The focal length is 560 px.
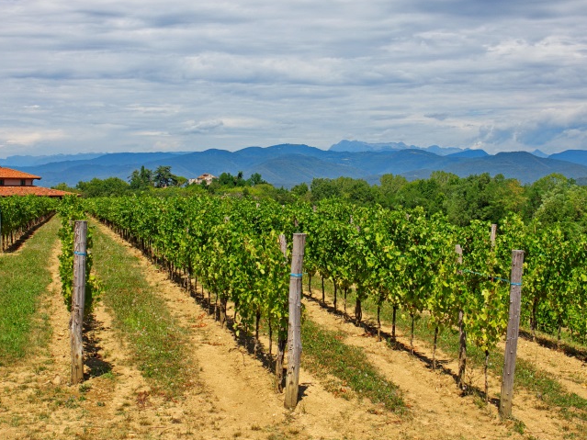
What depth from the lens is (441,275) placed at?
529 inches

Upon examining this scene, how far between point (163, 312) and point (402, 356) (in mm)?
7524

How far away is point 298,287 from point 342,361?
3.72 metres

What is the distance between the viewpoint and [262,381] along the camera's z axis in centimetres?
1221

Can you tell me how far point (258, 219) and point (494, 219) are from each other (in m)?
53.8

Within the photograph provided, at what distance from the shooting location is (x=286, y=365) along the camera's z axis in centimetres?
1218

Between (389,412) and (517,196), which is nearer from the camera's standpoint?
(389,412)

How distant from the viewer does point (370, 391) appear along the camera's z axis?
38.9ft

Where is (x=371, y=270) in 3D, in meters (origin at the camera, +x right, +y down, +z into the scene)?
(2.22, 1.47, 16.52)

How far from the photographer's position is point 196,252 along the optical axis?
60.8ft

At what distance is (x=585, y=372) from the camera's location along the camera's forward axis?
1451 cm

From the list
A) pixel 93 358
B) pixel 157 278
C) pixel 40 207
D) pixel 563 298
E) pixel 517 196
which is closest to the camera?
pixel 93 358

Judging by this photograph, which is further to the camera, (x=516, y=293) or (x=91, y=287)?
(x=91, y=287)

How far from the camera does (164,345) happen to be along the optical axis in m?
14.1

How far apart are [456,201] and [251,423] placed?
75.7 meters

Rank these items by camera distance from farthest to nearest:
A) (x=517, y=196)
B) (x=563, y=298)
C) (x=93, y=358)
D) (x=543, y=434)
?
1. (x=517, y=196)
2. (x=563, y=298)
3. (x=93, y=358)
4. (x=543, y=434)

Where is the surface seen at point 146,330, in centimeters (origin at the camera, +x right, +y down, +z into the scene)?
(-416, 312, 1547)

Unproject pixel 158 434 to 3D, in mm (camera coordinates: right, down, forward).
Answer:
(-2265, 3605, 9140)

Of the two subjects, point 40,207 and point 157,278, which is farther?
point 40,207

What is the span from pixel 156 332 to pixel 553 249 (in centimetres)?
1269

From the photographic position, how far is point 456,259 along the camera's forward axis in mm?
13905

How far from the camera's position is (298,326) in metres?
11.0

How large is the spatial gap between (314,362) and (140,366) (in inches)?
164
